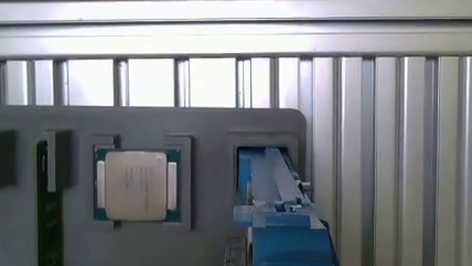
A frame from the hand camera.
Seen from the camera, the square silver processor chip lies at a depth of 262 mm.
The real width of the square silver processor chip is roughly 37 mm.
